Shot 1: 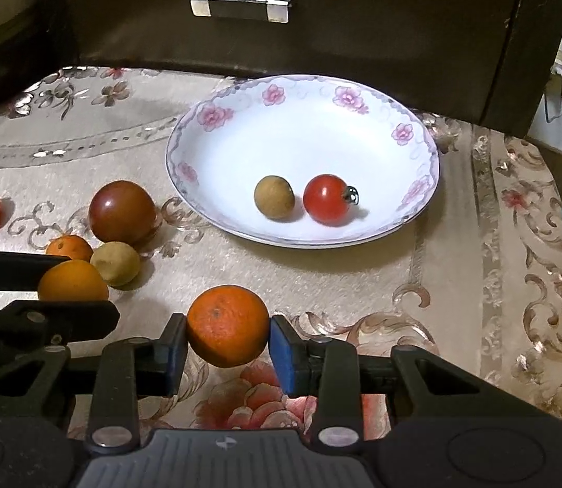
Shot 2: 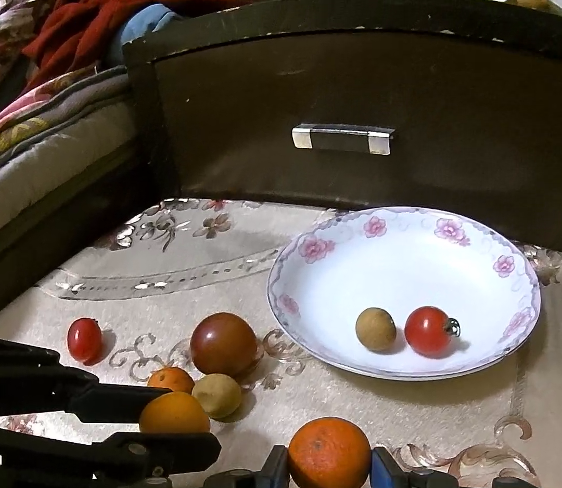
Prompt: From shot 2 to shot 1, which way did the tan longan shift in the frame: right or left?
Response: left

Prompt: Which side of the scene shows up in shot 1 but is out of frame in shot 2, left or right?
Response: right

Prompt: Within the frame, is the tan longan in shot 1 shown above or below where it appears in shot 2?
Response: above

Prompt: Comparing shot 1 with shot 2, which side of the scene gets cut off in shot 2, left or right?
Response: right

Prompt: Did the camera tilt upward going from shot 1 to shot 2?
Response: yes

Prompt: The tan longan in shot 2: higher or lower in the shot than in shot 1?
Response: lower

